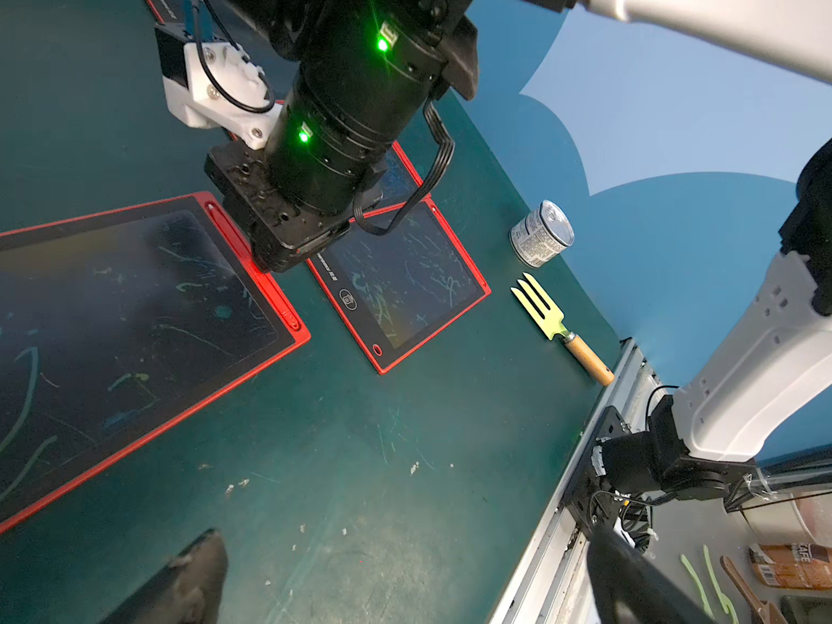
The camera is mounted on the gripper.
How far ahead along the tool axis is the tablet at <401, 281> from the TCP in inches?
About 11.7in along the axis.
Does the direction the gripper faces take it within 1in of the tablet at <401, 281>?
No.
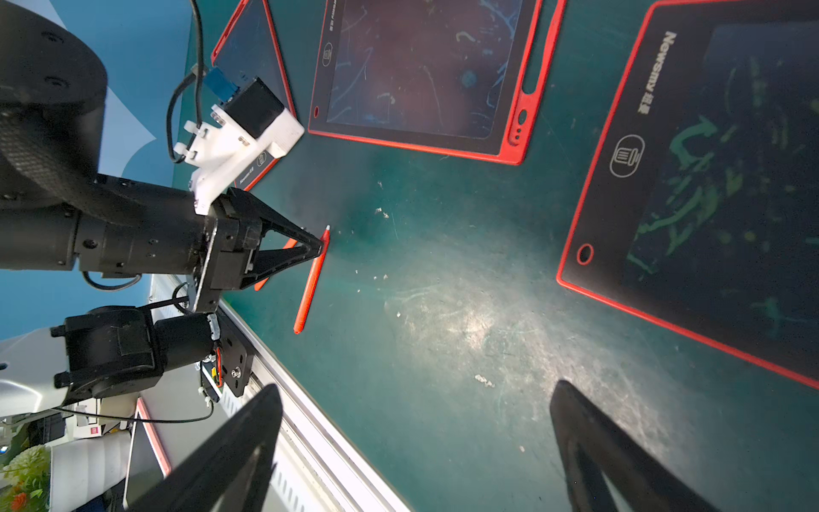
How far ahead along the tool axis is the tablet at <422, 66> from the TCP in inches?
About 7.8in along the axis.
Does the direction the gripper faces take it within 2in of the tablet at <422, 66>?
No.
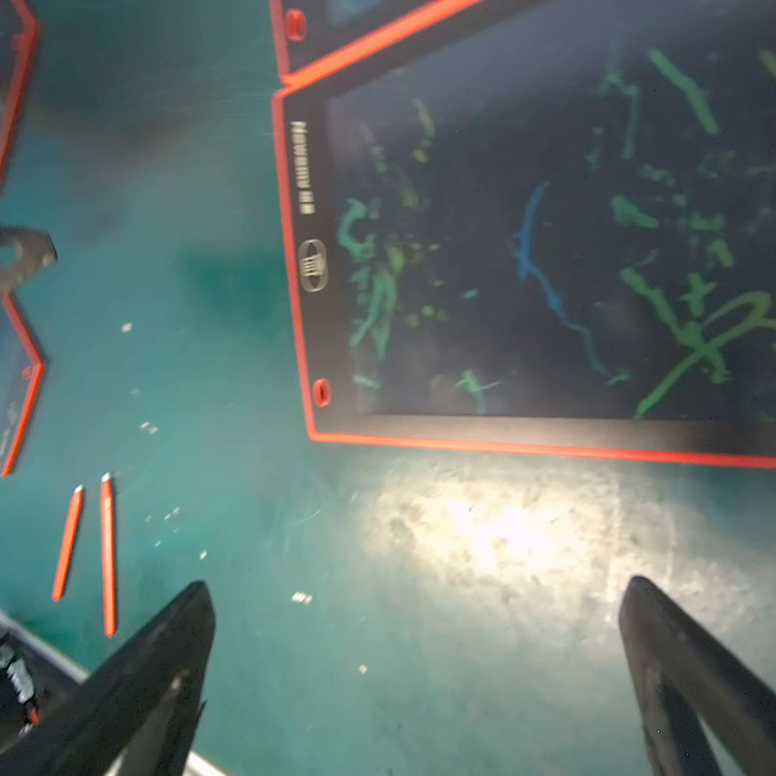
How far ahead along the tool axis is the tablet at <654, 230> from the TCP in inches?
About 2.8in along the axis.
